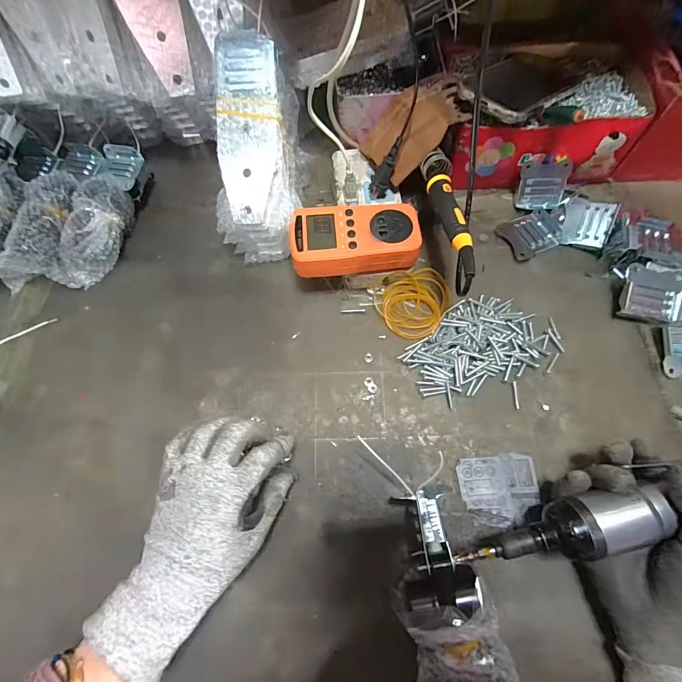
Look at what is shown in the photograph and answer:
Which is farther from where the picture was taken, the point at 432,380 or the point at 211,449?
the point at 432,380

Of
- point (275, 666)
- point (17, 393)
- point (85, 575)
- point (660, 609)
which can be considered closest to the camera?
point (660, 609)

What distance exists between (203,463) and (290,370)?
133 millimetres

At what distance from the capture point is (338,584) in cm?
29.1

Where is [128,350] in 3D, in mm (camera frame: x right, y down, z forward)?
(-229, 10, 381)

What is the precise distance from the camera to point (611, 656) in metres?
0.26

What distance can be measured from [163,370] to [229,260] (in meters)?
0.15

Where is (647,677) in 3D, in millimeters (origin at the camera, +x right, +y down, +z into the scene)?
(203, 223, 235)

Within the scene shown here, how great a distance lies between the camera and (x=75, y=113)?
0.44 metres

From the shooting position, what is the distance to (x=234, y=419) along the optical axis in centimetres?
34.7

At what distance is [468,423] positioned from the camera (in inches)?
13.29

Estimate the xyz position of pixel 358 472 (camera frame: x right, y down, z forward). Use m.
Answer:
(0.016, 0.122, 0.327)

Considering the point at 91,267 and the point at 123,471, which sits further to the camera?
the point at 91,267

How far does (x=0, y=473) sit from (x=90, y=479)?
87mm

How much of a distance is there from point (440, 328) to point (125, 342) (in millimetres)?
339

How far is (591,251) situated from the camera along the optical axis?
1.296 feet

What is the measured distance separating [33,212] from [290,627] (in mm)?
488

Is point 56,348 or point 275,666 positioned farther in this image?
point 56,348

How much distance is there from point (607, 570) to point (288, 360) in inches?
12.24

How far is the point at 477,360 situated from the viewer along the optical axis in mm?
358

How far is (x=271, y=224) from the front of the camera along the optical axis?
365 mm

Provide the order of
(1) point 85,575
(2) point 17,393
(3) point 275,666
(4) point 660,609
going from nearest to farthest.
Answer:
1. (4) point 660,609
2. (3) point 275,666
3. (1) point 85,575
4. (2) point 17,393

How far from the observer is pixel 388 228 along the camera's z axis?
350mm
